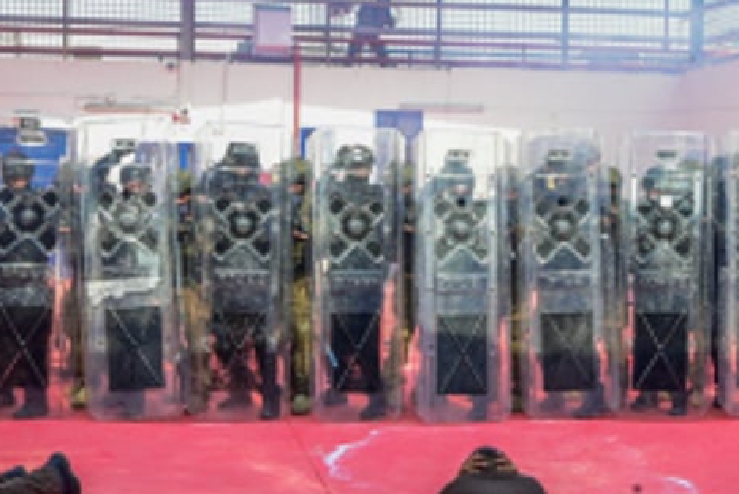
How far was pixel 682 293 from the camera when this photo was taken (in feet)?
34.8

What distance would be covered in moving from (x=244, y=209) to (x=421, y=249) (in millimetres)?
1325

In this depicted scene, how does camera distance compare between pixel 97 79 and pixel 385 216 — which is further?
pixel 97 79

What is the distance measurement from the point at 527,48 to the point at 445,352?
1448 centimetres

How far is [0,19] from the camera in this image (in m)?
22.7

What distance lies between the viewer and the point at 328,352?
1043 cm

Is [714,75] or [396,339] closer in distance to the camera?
[396,339]

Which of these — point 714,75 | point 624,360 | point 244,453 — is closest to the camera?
point 244,453

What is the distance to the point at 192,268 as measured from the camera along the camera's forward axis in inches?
415

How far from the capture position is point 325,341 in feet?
34.2

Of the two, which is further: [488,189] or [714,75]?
[714,75]

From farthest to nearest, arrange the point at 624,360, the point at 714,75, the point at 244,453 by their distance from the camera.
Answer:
the point at 714,75 > the point at 624,360 > the point at 244,453

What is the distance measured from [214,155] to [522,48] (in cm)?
1320

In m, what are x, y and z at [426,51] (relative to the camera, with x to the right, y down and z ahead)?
(0.95, -3.23, 23.64)

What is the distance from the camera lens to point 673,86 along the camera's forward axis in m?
23.9

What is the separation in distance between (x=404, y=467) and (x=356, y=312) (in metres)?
1.85

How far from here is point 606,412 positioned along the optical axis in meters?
10.7

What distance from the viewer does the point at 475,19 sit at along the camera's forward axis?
78.9 feet

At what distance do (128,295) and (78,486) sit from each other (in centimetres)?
293

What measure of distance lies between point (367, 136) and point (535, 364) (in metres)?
2.12

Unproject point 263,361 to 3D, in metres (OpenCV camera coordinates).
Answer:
(-0.78, 0.85, 10.46)

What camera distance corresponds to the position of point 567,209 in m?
10.5

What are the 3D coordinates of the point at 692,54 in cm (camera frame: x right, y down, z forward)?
(545, -325, 2390)
